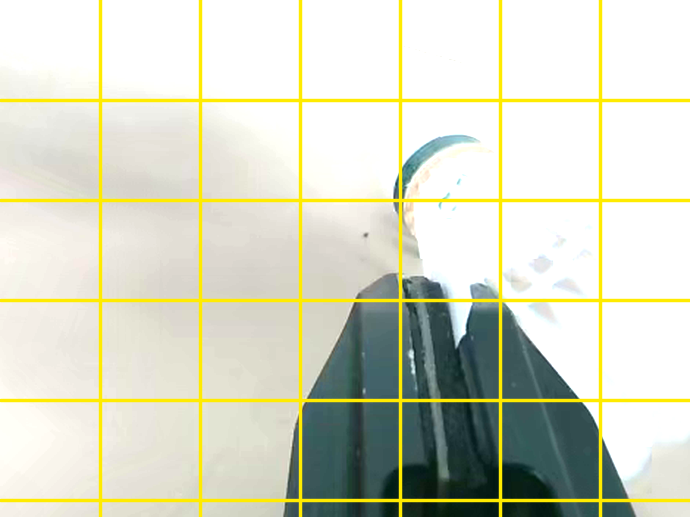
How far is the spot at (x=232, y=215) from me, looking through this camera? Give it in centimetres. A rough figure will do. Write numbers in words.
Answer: thirteen centimetres
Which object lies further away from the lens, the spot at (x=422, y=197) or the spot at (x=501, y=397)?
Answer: the spot at (x=422, y=197)
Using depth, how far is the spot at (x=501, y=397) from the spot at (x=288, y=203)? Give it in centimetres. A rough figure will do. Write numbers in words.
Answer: eight centimetres
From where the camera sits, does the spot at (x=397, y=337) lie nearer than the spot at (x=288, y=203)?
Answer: yes
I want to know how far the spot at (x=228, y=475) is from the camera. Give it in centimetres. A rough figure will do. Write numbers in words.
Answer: nine centimetres
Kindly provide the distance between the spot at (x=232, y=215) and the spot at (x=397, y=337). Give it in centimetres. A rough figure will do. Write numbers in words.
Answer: seven centimetres
